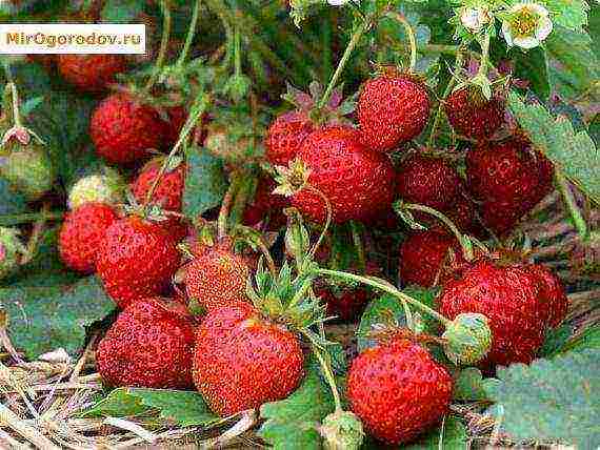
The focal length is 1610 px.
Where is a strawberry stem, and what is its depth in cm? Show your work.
Pixel: (386, 289)
Edges: (319, 268), (451, 322)
Span in the image = sqrt((451 - 319)^2 + (322 - 268)^2) = 143 px
Physical span ≈ 4.4 cm
Distance = focal length * physical span / span in the image = 1610 * 4.4 / 143 = 49.5 cm
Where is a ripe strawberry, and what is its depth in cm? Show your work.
Pixel: (503, 307)
Edges: (461, 273), (542, 340)
Span in the image = sqrt((542 - 461)^2 + (340 - 273)^2) = 105 px
Physical span ≈ 3.3 cm
Distance = focal length * physical span / span in the image = 1610 * 3.3 / 105 = 50.6 cm
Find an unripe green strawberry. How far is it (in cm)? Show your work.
Pixel: (98, 188)
Edges: (68, 197), (123, 182)
Span in the image = sqrt((123 - 68)^2 + (197 - 182)^2) = 57 px
Physical span ≈ 2.2 cm
Distance = focal length * physical span / span in the image = 1610 * 2.2 / 57 = 62.1 cm
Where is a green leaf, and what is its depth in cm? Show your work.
Pixel: (155, 404)
Edges: (85, 411), (218, 417)
Span in the image = sqrt((218 - 85)^2 + (417 - 411)^2) = 133 px
Physical span ≈ 4.2 cm
Distance = focal length * physical span / span in the image = 1610 * 4.2 / 133 = 50.8 cm
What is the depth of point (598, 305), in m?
0.583
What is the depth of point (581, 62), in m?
0.571
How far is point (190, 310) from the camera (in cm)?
53.7
